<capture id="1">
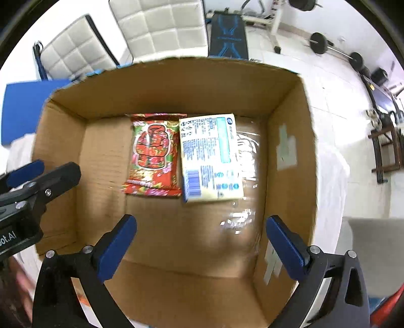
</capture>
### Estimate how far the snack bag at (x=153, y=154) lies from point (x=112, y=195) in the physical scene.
88 millimeters

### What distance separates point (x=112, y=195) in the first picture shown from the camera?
199 millimeters

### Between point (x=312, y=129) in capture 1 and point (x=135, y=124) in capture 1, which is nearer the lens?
Point (x=312, y=129) in capture 1

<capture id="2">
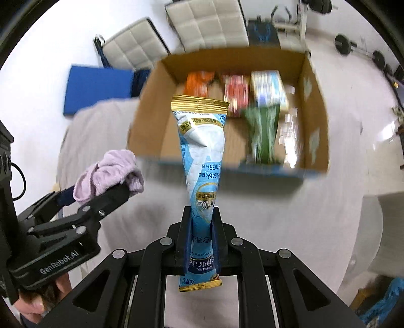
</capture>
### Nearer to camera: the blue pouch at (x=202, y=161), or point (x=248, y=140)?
The blue pouch at (x=202, y=161)

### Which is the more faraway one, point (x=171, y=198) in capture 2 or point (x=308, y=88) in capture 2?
Point (x=171, y=198) in capture 2

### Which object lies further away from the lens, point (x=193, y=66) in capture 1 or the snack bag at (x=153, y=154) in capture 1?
The snack bag at (x=153, y=154) in capture 1

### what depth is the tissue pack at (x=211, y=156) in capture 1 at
144 millimeters

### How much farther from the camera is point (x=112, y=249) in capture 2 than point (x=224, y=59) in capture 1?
253 millimeters

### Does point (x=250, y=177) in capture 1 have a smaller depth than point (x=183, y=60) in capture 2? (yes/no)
Yes

